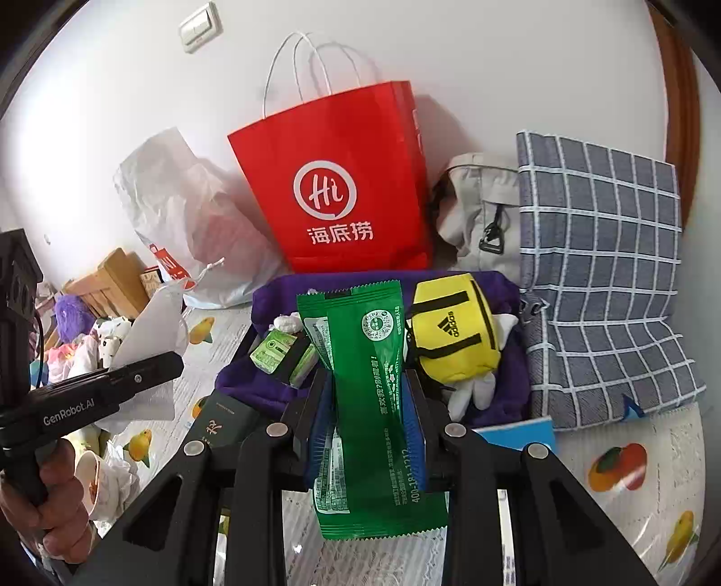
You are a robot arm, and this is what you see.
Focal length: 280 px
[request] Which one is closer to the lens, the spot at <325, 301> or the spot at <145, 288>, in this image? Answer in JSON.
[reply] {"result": "spot at <325, 301>"}
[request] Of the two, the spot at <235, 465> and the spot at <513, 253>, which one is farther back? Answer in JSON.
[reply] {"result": "spot at <513, 253>"}
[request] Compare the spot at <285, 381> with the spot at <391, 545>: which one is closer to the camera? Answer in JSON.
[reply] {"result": "spot at <391, 545>"}
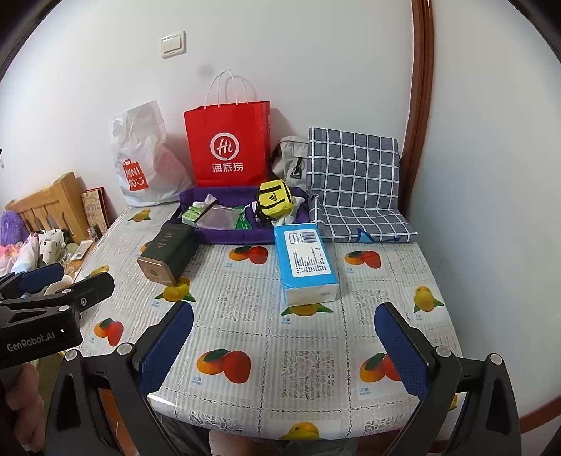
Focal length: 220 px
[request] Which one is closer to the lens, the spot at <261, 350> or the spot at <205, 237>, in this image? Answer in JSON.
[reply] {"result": "spot at <261, 350>"}
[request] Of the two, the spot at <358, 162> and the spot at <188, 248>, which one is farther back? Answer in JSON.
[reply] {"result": "spot at <358, 162>"}
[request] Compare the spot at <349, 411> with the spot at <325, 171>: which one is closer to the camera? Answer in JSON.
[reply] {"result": "spot at <349, 411>"}
